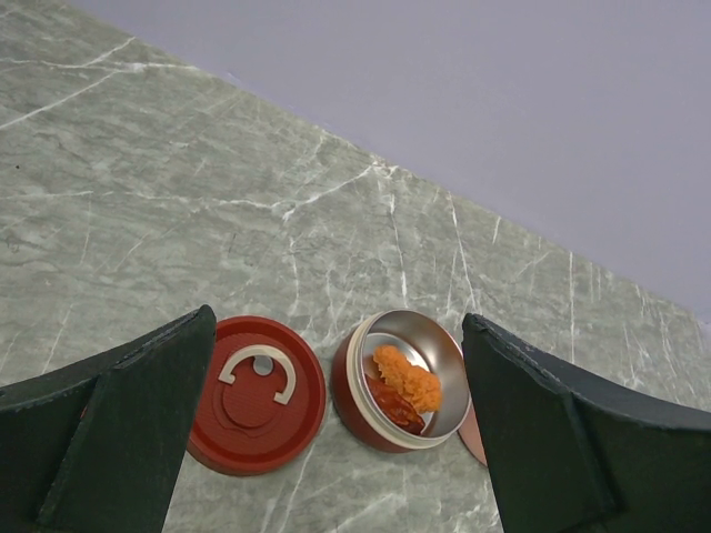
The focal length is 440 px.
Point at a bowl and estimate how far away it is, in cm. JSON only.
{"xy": [430, 349], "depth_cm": 39.9}
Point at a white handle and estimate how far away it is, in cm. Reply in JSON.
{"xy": [256, 350], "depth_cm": 32.9}
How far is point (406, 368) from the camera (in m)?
0.375
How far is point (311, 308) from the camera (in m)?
0.401
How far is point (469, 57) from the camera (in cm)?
46.9
